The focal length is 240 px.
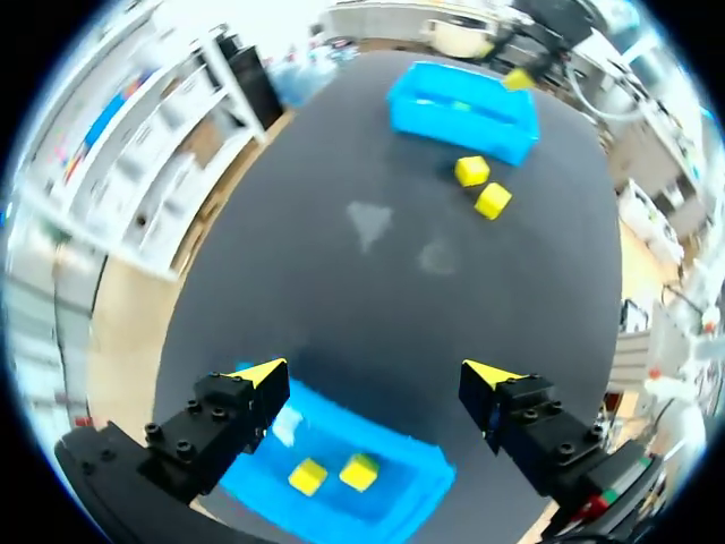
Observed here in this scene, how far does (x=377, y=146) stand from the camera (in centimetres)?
33.9

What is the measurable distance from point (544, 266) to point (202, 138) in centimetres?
171.0

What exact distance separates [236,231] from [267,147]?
18.0 cm

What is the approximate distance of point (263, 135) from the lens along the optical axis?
1.333 meters

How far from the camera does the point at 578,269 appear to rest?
254 mm

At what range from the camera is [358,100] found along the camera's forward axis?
0.387 meters

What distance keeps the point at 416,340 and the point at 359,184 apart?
221mm

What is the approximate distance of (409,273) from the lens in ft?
0.906

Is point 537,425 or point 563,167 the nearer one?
point 537,425

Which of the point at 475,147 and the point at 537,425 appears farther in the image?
the point at 475,147

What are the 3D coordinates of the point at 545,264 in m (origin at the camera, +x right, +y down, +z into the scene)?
(0.232, -0.017, 0.261)

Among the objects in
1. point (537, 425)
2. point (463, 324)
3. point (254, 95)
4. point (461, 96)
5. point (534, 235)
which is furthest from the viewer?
point (254, 95)

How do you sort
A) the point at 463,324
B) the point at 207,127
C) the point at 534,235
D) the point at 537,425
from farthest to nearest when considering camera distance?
the point at 207,127
the point at 534,235
the point at 463,324
the point at 537,425

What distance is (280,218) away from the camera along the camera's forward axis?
1.035 ft

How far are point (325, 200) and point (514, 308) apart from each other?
0.286 meters

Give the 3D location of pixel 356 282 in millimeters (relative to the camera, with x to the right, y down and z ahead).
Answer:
(-20, 7, 278)

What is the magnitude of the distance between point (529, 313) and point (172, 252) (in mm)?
1598

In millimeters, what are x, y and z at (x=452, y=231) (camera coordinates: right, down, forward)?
(100, -57, 286)

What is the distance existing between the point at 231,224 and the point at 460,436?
16.99 inches

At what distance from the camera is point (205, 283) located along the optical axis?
298mm

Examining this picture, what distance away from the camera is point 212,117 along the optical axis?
1050 millimetres

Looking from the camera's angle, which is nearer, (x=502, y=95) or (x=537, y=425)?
(x=537, y=425)

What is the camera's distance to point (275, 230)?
310 millimetres
